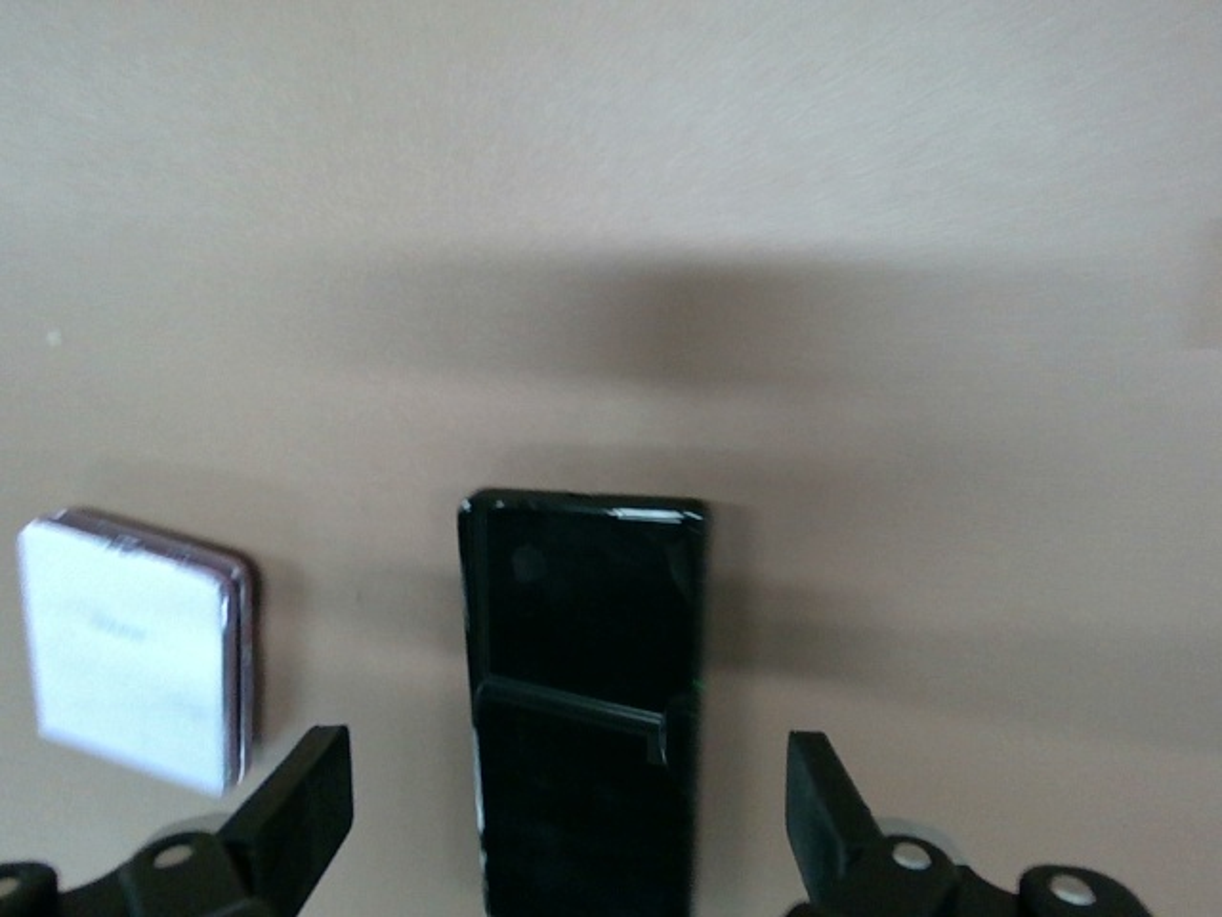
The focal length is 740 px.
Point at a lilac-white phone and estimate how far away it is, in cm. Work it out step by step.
Pixel: (134, 671)
Edges: (29, 650), (253, 653)
Span in pixels = sqrt((253 - 29)**2 + (653 - 650)**2) = 224 px
Actual span ~ 7.7 cm
Distance = focal length * actual span / span in pixels = 740 * 7.7 / 224 = 25.4 cm
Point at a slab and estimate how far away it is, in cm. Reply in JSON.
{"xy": [583, 671], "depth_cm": 21.4}
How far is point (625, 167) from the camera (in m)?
0.180
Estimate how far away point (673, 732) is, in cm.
21.6
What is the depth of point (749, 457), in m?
0.197
